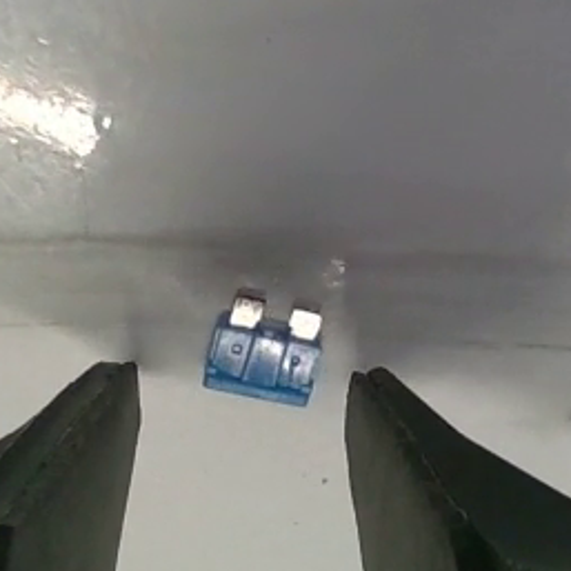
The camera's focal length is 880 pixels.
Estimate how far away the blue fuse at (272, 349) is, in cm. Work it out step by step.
Actual span ≈ 1.9 cm
Edges: (213, 337), (319, 360)
Span in the image = √((319 - 213)² + (360 - 337)²) = 108 px
Depth = focal length × actual span / span in the image = 880 × 1.9 / 108 = 15.5 cm
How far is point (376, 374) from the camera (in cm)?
13.8
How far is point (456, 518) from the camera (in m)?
0.081
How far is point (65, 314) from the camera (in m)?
0.155
